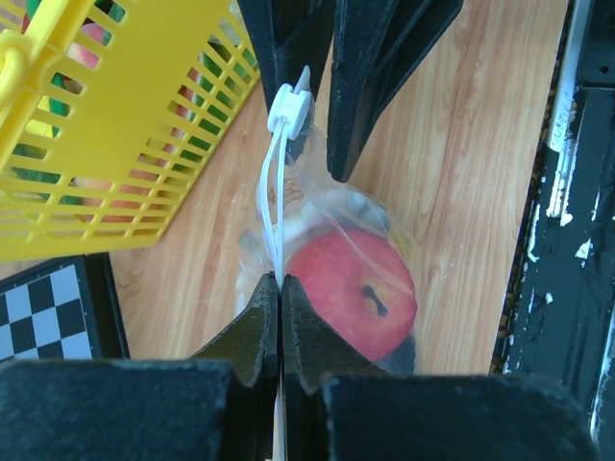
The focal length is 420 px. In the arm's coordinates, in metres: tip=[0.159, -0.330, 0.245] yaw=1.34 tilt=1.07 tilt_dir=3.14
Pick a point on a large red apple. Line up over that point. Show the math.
Large red apple: at (363, 303)
Going straight down, the gripper lands at: (326, 285)
Error right in the image ≈ 0.016 m
Error up in the image ≈ -0.008 m
Image right, in the arm's axes = (cos(yaw), sin(yaw)) = (cos(1.34), sin(1.34)) = (0.229, 0.973)
Image up, in the arm's axes = (-sin(yaw), cos(yaw)) = (-0.973, 0.229)
Move = error right · image right + error up · image up = 0.016 · (0.229, 0.973) + (-0.008) · (-0.973, 0.229) = (0.011, 0.014) m
New position = tip + move = (0.159, -0.330) + (0.011, 0.014) = (0.170, -0.316) m
Length of the move = √(0.011² + 0.014²) = 0.018 m
Lined up before moving (within 0.02 m)? 0.018 < 0.02, so yes
